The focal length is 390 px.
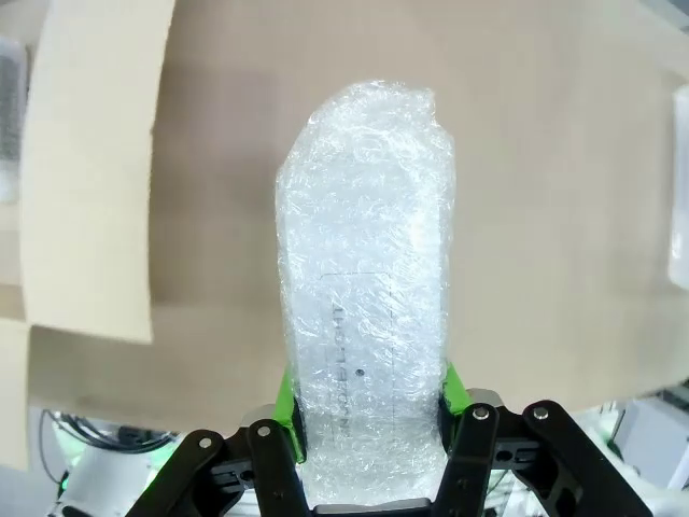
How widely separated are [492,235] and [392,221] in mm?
303

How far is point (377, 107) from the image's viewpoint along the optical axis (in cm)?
10.6

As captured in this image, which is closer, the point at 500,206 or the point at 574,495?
the point at 574,495

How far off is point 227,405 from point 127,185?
9.87 inches

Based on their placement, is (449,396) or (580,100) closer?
(449,396)

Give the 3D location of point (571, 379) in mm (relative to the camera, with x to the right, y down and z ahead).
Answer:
(290, 150, 424)

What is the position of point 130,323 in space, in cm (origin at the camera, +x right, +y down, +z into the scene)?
(-14.4, 4.1, 23.4)

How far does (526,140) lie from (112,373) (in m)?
0.50

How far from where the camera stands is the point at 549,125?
14.34 inches

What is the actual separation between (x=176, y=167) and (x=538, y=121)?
14.54 inches

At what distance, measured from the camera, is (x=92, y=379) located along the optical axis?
350mm

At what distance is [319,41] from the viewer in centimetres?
32.3

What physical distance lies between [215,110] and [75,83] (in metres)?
0.14

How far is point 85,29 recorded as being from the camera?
0.640 feet

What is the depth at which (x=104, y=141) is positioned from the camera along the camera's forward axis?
211 millimetres

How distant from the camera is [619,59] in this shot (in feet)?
1.19

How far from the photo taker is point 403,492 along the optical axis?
0.12 metres

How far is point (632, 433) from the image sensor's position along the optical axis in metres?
1.48

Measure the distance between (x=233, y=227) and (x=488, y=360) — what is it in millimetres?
300

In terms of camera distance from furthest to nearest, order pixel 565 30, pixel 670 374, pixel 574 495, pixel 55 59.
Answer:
1. pixel 670 374
2. pixel 565 30
3. pixel 55 59
4. pixel 574 495

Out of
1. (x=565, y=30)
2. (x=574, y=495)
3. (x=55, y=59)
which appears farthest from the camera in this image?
(x=565, y=30)

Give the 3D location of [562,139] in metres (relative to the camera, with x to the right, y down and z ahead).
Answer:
(0.241, -0.136, 0.368)
